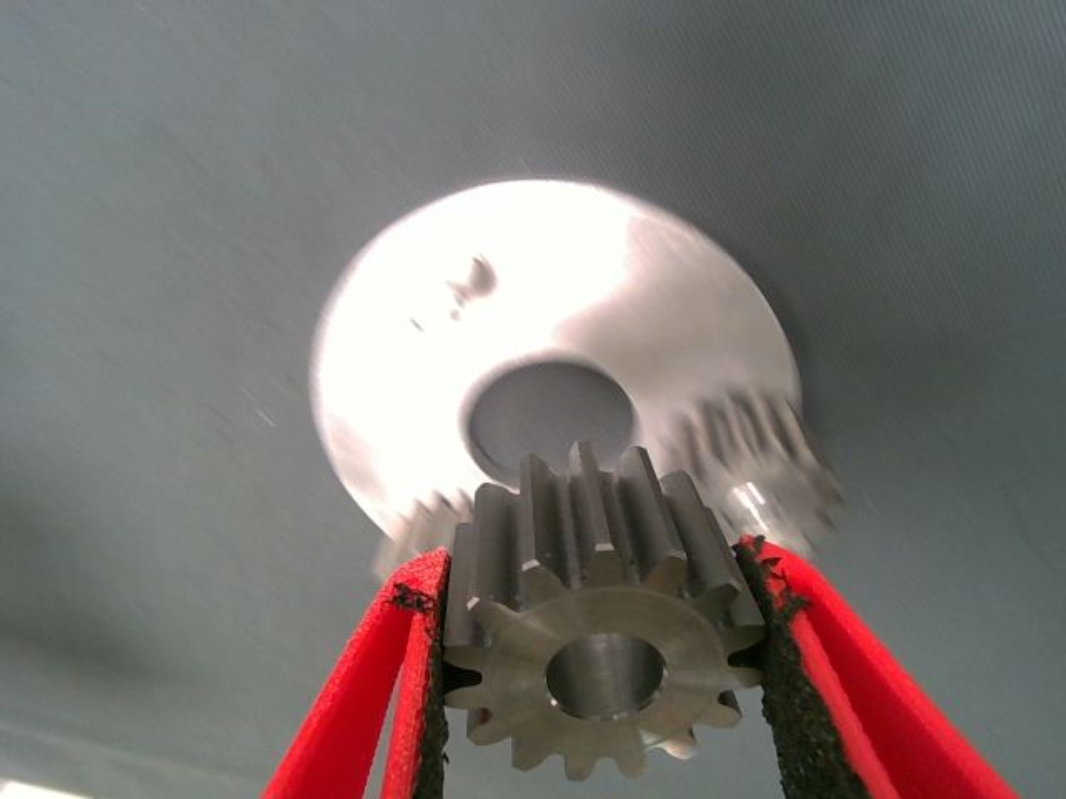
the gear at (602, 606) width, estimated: 4 centimetres.
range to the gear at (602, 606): 8 centimetres.
